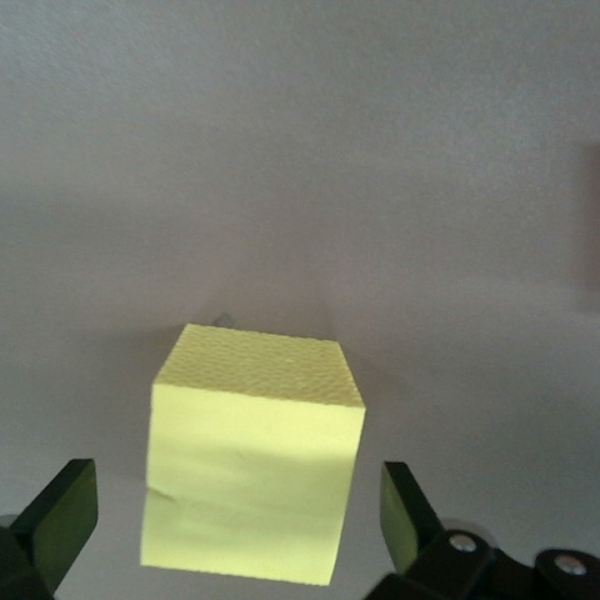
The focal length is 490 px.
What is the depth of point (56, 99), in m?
0.172
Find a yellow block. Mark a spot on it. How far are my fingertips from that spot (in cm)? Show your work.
Where the fingertips would meet: pixel (238, 488), depth ~ 16.4 cm
Yellow block: pixel (258, 413), depth ~ 12.8 cm
Ahead = object depth - fingertip depth = 12.8 - 16.4 = -3.6 cm
Right of the fingertips ~ 0.7 cm
Down from the fingertips ~ -3.4 cm
Straight-line distance = sqrt(ahead**2 + right**2 + down**2) = sqrt((-3.6)**2 + 0.7**2 + (-3.4)**2) = 5.0 cm
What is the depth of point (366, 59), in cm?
16.8
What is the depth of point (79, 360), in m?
0.197
